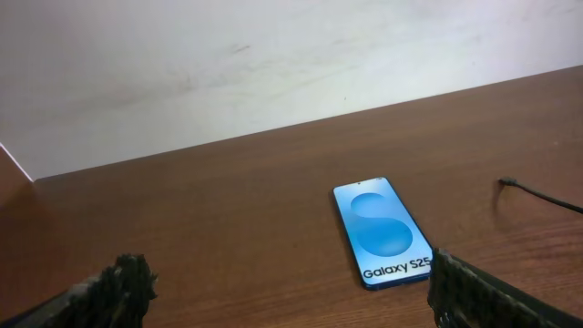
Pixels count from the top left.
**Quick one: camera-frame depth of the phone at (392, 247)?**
The phone at (392, 247) lies at roughly 29.8 cm from the camera.

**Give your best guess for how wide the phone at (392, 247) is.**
Side to side, the width of the phone at (392, 247) is about 7.4 cm.

